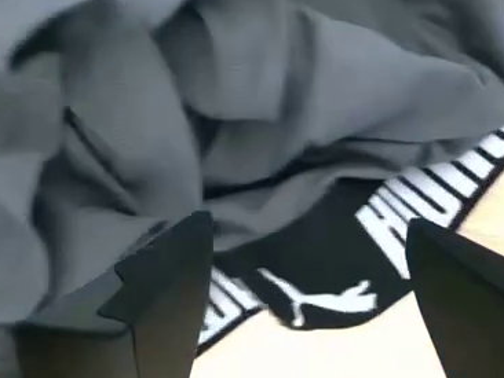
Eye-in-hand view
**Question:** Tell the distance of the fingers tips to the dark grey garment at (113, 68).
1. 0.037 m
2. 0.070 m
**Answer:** 2

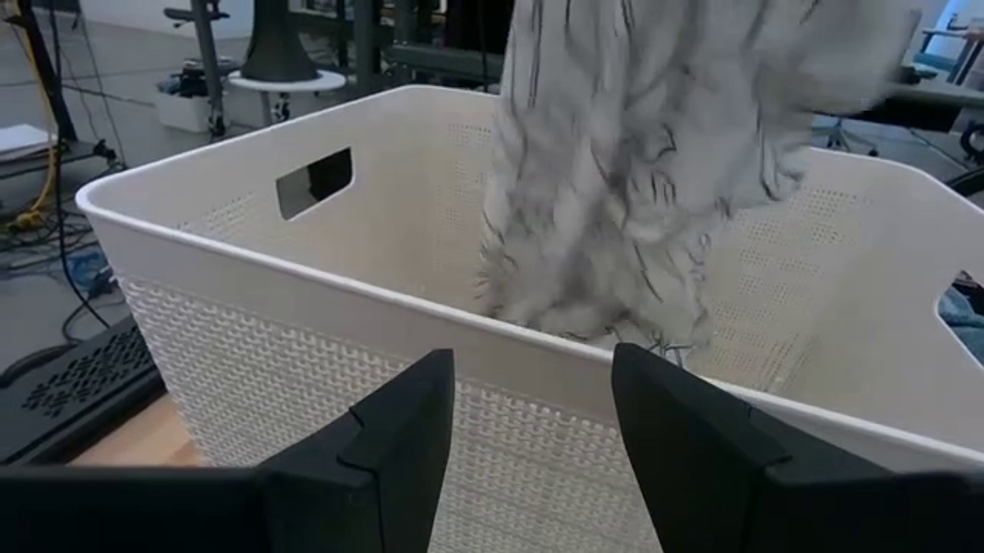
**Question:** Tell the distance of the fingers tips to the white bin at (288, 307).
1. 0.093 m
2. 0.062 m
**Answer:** 1

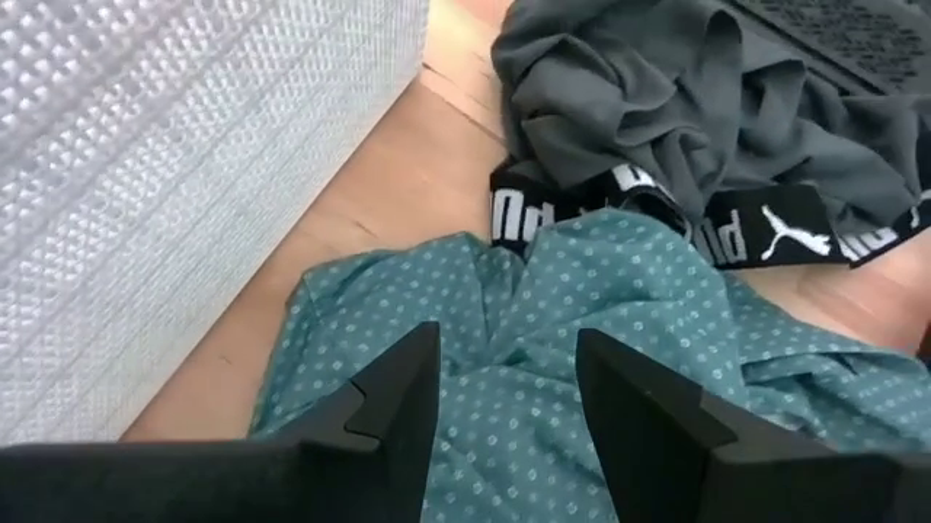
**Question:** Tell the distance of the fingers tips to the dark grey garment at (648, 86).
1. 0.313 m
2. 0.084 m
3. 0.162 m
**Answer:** 3

